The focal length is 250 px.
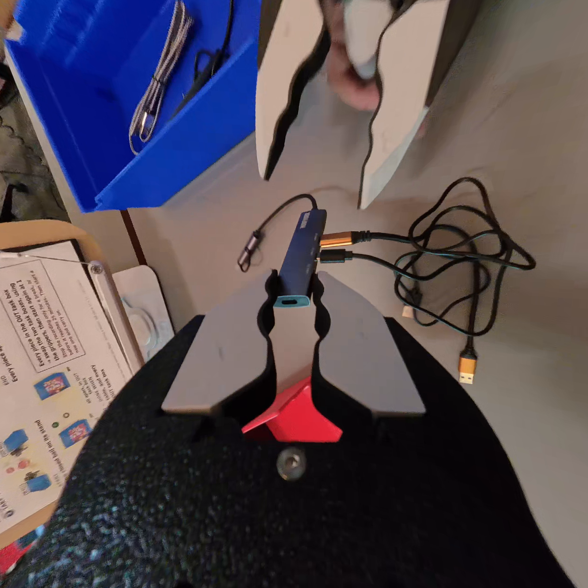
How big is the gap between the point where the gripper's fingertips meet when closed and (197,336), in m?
0.072

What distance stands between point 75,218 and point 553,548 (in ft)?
2.781

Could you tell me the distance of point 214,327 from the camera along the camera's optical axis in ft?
0.289

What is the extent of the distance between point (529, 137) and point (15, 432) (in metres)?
0.576

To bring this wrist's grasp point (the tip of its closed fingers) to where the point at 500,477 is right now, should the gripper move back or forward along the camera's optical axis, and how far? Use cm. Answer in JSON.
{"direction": "back", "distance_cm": 9.3}

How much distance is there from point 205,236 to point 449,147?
0.307 meters

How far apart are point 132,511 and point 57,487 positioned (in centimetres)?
39.3

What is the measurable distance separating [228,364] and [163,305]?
0.412 metres

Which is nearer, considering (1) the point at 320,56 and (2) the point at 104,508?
(2) the point at 104,508

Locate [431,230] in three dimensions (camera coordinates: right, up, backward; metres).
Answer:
(0.134, 0.062, -0.241)

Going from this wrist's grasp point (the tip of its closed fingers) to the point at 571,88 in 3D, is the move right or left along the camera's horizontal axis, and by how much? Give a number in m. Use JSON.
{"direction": "right", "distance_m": 0.207}

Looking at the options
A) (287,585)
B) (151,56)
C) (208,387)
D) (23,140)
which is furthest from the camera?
(23,140)

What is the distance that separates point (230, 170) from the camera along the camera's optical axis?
32.0cm

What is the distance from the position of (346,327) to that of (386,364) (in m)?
0.019

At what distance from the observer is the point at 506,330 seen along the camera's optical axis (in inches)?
9.28

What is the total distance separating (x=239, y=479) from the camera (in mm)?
47

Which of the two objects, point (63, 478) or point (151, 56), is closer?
point (63, 478)

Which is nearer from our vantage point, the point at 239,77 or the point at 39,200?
the point at 239,77

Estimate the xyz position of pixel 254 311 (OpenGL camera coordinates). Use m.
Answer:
(-0.016, -0.007, -0.096)

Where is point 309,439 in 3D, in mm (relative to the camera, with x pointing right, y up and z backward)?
(22, -214, -363)

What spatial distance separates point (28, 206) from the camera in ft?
6.183

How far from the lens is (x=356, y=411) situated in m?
0.065

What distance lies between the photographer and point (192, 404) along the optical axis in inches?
2.50

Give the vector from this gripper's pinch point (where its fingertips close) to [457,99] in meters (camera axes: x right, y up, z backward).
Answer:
(0.141, 0.156, -0.069)

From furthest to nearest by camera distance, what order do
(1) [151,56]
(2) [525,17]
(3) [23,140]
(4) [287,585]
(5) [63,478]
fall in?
(3) [23,140]
(1) [151,56]
(5) [63,478]
(2) [525,17]
(4) [287,585]

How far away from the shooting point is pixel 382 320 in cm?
9.1

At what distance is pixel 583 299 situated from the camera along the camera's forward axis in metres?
0.208
